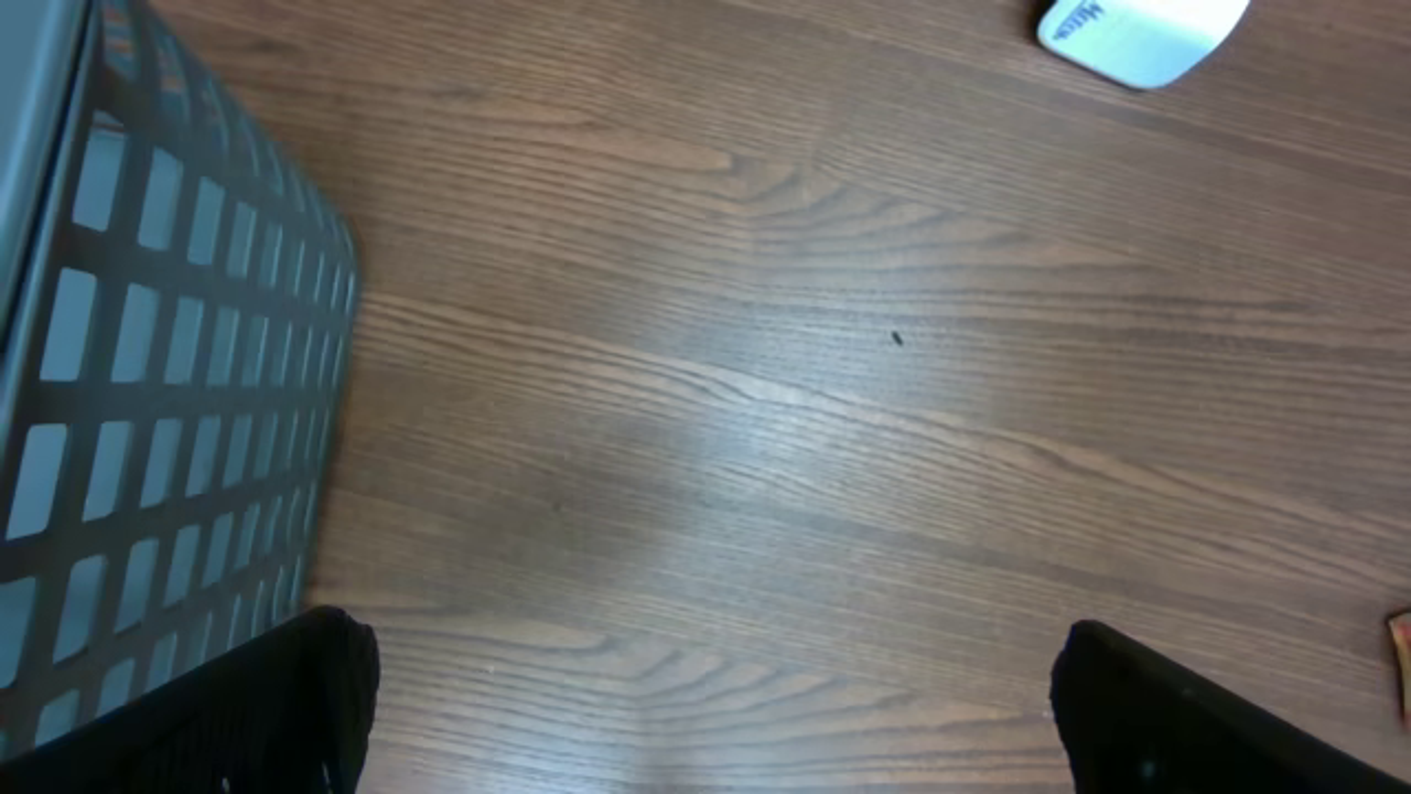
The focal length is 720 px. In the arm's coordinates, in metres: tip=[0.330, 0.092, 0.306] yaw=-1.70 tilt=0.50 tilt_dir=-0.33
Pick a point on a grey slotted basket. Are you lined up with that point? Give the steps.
Grey slotted basket: at (184, 283)
Spot straight below the gripper: (649, 477)
Offset right in the image ≈ -0.143 m
Offset up in the image ≈ 0.071 m
Image right, in the arm's axes = (cos(yaw), sin(yaw)) = (cos(-1.70), sin(-1.70)) = (-0.129, -0.992)
Image up, in the arm's axes = (-sin(yaw), cos(yaw)) = (0.992, -0.129)
Move = offset right × image right + offset up × image up = -0.143 × (-0.129, -0.992) + 0.071 × (0.992, -0.129) = (0.089, 0.133) m
New position = tip + move = (0.330, 0.092) + (0.089, 0.133) = (0.419, 0.225) m
Distance to move = √(0.089² + 0.133²) = 0.160 m
Lined up (within 0.02 m)? 0.160 ≥ 0.02, so no
